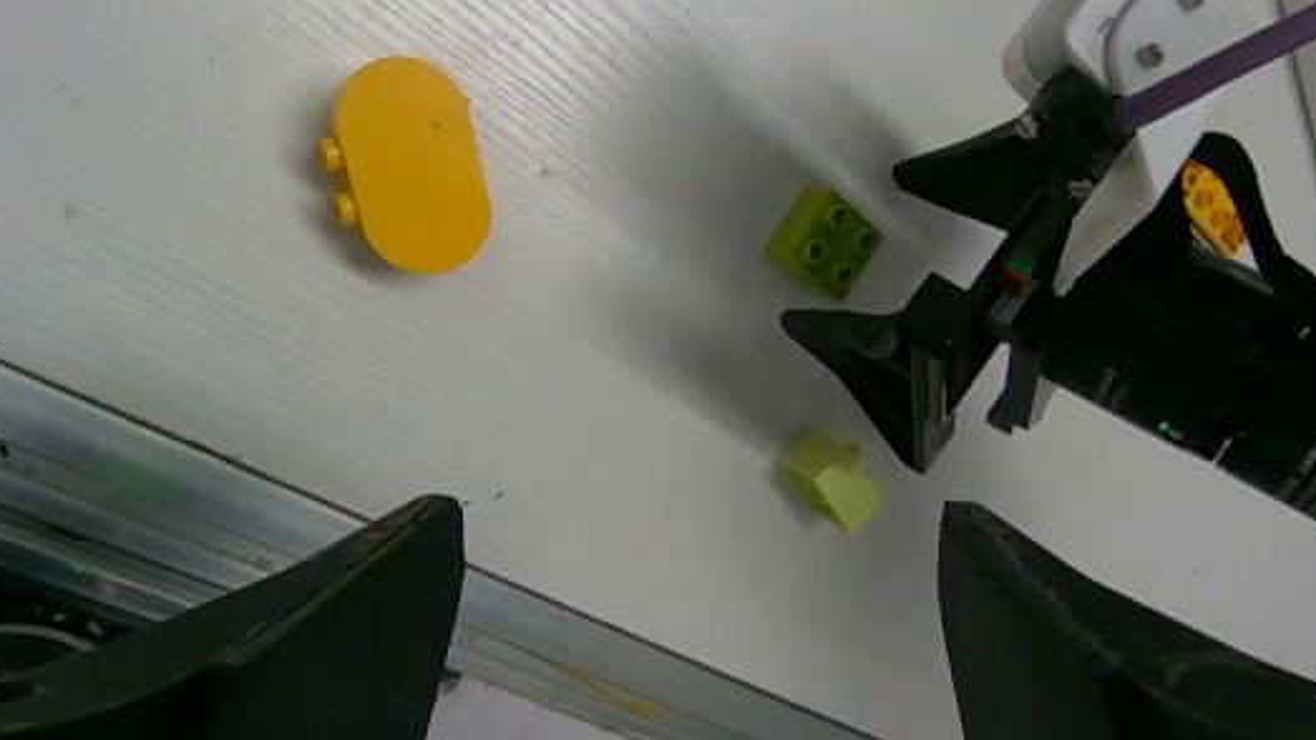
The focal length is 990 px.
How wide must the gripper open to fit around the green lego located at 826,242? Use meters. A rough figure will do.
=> 0.03
